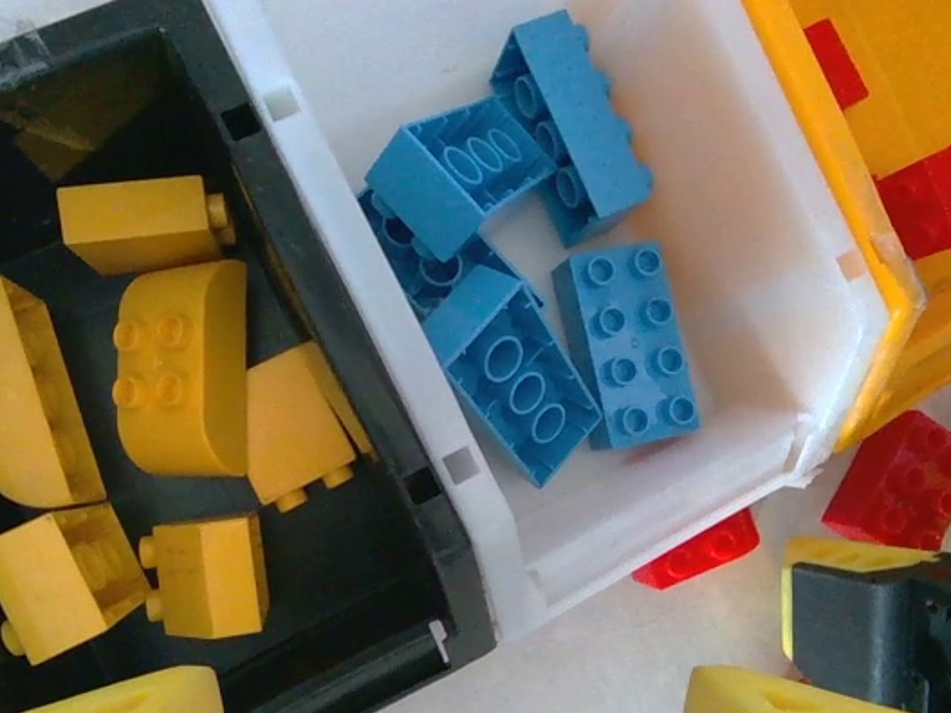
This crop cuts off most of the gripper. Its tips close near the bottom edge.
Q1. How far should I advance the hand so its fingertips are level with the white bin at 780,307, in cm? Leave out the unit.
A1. 13.1

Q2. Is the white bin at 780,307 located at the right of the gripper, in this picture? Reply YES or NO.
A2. YES

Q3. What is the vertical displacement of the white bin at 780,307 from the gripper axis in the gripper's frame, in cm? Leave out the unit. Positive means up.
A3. +1.6

